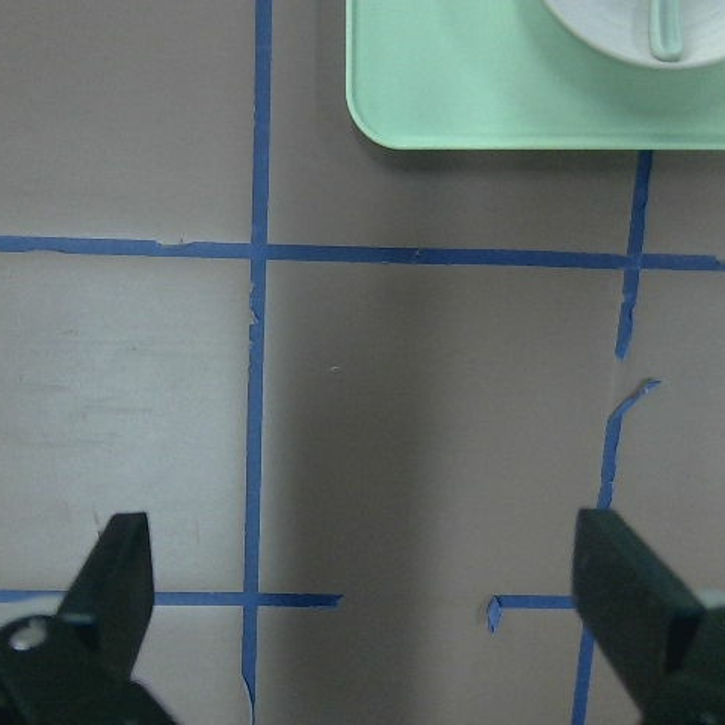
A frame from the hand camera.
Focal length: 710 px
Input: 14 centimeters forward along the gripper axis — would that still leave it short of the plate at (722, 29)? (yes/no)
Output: Yes
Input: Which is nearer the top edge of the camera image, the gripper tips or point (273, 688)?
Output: The gripper tips
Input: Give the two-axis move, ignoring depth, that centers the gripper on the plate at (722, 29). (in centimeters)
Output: right 22.4, up 17.6
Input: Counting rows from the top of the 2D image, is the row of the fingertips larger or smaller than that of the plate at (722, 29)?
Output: Larger
